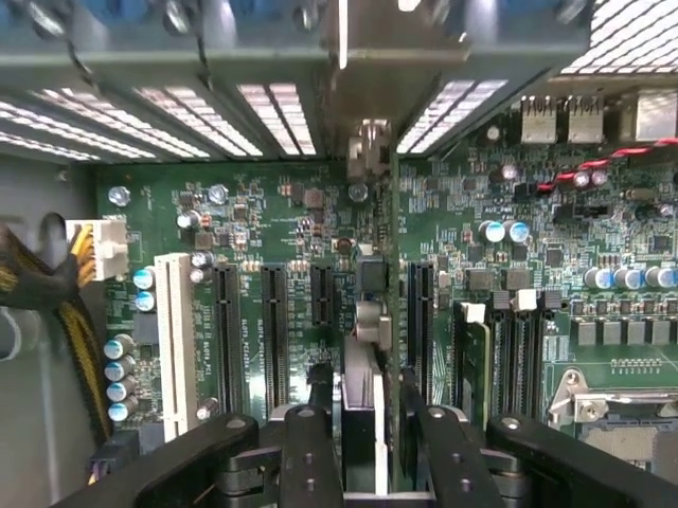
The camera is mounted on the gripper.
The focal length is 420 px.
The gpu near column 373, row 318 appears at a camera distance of 13.1 centimeters.
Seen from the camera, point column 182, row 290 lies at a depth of 16.8 centimeters.
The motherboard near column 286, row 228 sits 17.5 centimeters from the camera.
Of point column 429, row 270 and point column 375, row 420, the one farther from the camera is point column 429, row 270.
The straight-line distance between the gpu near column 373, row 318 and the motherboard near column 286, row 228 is 6.3 centimeters.
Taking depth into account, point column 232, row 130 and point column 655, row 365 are 19.7 centimeters apart.
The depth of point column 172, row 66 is 6.9 centimeters.
